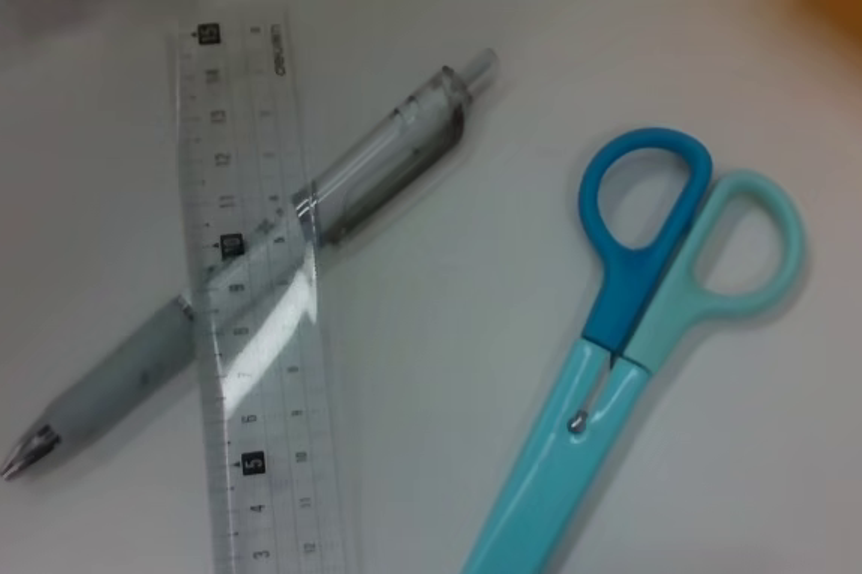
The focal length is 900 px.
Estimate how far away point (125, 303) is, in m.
0.21
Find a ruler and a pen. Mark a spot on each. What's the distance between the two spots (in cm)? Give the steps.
Ruler: pixel (281, 550), depth ≈ 20.1 cm
Pen: pixel (420, 131), depth ≈ 21.5 cm
Offset across the image ≈ 10.1 cm
Depth offset = 21.5 − 20.1 = 1.4 cm
Distance = √(offset across the image² + depth offset²) = √(10.1² + 1.4²) = 10.2 cm
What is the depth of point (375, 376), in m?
0.21
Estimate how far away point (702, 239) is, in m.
0.21
